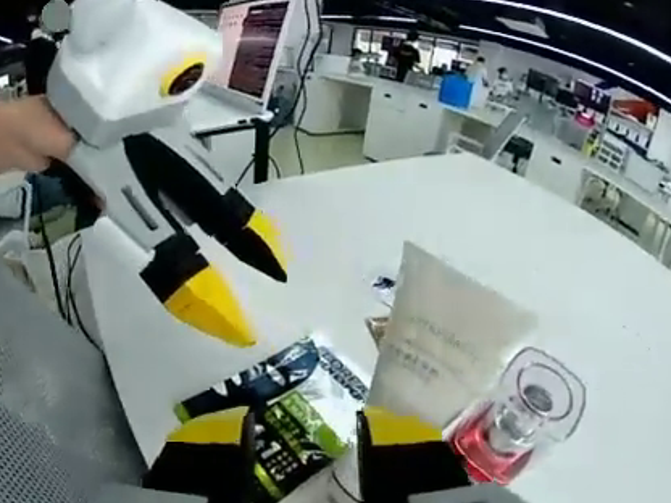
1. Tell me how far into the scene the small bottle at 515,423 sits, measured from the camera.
10.4 centimetres
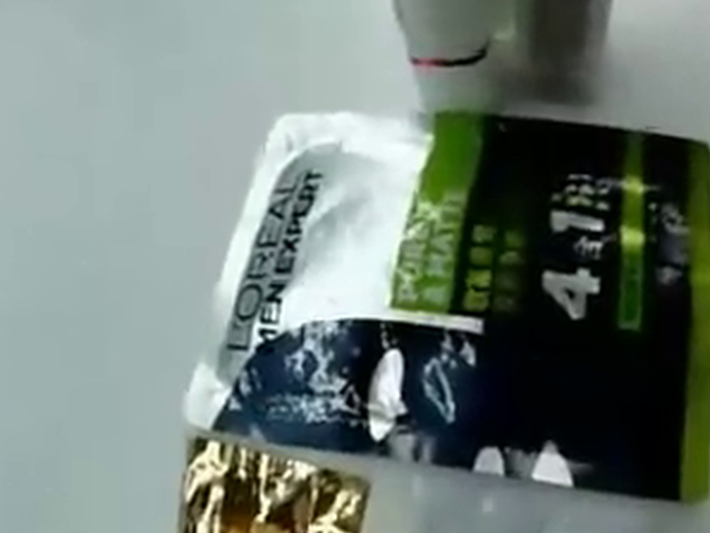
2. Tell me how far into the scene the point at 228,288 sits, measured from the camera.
17.0 centimetres
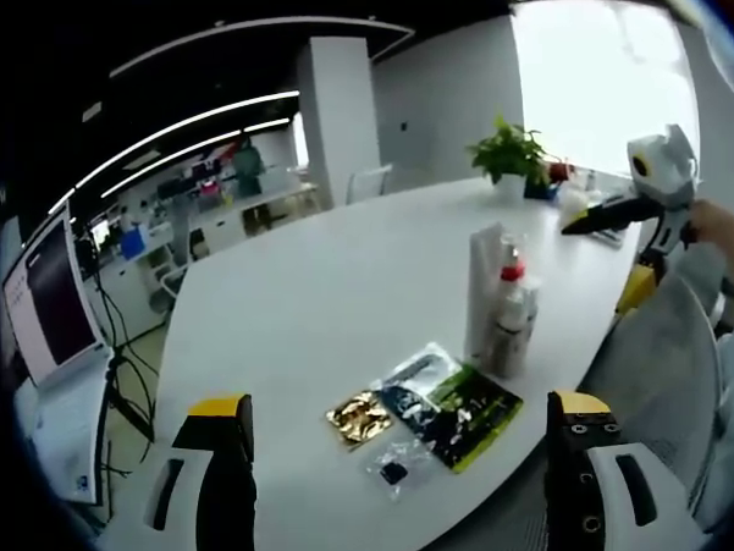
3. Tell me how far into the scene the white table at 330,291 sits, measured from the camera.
53.6 centimetres
